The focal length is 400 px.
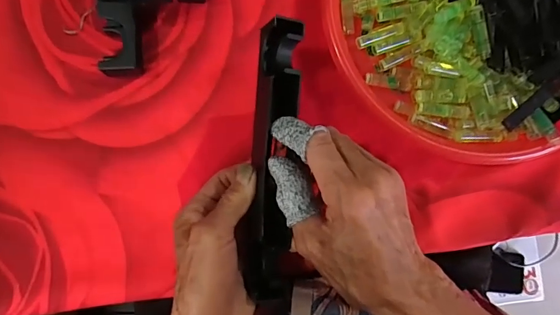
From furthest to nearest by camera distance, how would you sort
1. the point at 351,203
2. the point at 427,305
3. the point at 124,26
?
the point at 124,26 > the point at 427,305 > the point at 351,203

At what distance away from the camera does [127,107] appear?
33.8 cm

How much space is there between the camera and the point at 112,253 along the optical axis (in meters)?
0.334

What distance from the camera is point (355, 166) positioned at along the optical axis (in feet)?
0.799

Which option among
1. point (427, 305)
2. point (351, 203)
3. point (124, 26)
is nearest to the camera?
point (351, 203)

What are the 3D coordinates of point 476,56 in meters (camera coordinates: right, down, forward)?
(0.154, -0.079, 0.317)

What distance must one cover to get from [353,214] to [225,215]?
8.8cm

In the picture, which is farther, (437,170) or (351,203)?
(437,170)

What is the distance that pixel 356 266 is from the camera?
235 millimetres

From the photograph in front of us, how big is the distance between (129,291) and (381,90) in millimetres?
271

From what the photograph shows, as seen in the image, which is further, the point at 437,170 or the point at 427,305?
the point at 437,170

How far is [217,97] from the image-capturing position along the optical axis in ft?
1.112

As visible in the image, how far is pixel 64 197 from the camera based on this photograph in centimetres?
33.4

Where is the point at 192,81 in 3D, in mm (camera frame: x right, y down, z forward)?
(-75, -65, 342)

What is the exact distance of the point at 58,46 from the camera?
1.105 feet

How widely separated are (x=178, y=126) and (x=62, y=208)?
0.389ft

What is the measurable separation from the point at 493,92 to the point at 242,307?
0.251 metres

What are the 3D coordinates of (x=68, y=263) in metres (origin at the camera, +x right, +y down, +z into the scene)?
(-0.177, 0.089, 0.332)

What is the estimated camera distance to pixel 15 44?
33.9cm

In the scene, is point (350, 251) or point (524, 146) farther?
point (524, 146)

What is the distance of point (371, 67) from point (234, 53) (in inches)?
4.63

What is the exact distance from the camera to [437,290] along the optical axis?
257 mm

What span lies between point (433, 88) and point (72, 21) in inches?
12.15
